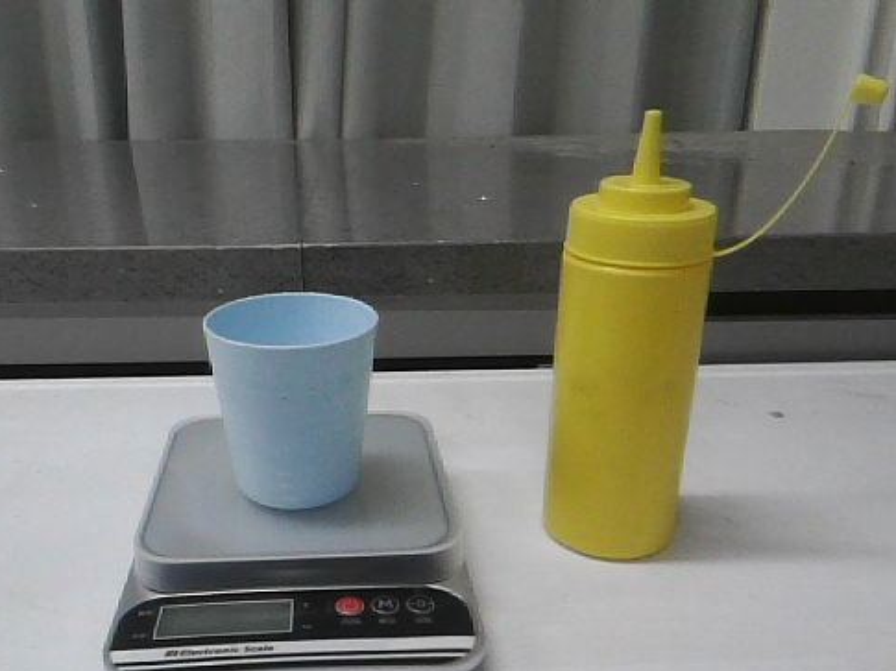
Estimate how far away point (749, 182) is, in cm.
123.6
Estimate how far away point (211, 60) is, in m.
1.211
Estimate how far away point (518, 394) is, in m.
0.630
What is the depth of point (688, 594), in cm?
41.1
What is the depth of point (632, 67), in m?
1.190
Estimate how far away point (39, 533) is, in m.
0.467
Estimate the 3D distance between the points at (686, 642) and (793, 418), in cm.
26.6
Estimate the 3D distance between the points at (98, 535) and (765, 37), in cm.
111.7
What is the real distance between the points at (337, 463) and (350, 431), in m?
0.015
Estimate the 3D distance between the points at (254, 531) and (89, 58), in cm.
99.0
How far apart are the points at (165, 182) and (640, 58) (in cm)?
64.5
